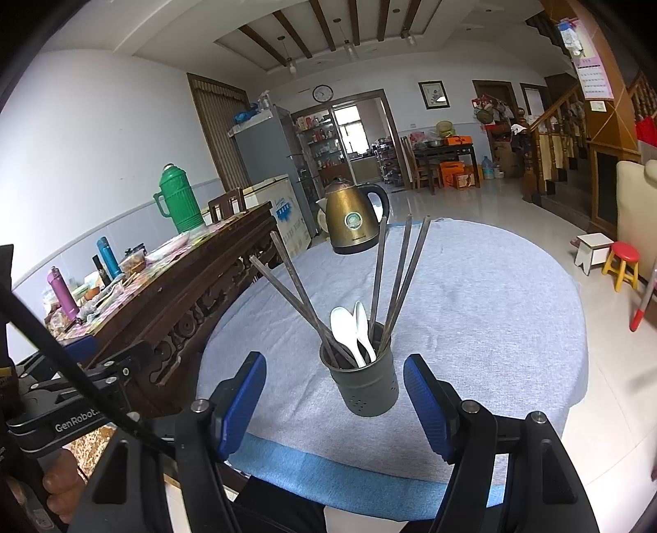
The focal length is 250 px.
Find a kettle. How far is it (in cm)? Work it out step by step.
Pixel: (352, 224)
Opposite edges: (345, 179), (369, 248)
Span in pixels = sqrt((369 - 345)**2 + (248 - 179)**2) = 73 px
True span ~ 22.4 cm
Distance from the camera = focal length * true span / span in pixels = 250 * 22.4 / 73 = 76.7 cm
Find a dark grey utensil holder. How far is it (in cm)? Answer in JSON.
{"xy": [368, 389], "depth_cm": 26.1}
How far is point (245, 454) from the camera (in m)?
0.278
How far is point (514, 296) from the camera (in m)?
0.381
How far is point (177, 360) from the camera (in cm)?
49.4
